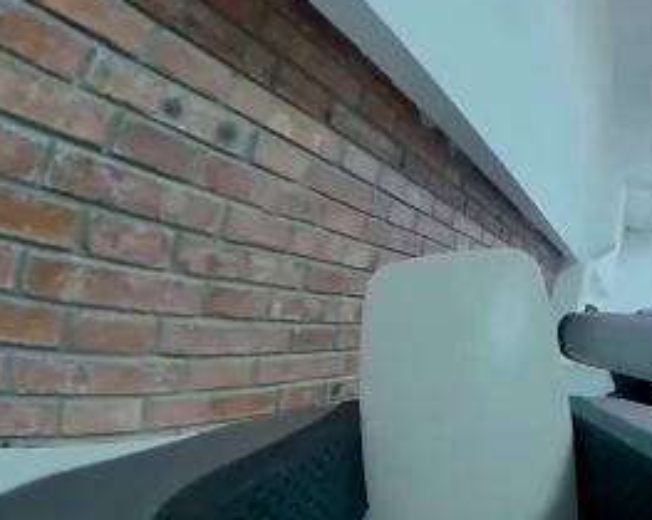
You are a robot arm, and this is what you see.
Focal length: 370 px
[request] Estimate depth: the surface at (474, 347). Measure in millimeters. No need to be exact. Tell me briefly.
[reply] It's roughly 76mm from the lens.
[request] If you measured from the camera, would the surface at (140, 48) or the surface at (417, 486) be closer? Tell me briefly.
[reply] The surface at (417, 486) is closer.
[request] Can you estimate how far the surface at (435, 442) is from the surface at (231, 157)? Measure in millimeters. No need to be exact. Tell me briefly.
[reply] It's about 534mm.
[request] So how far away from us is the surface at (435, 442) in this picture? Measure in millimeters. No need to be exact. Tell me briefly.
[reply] Around 76mm.
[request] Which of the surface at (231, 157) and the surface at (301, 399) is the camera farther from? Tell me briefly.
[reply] I think the surface at (301, 399).
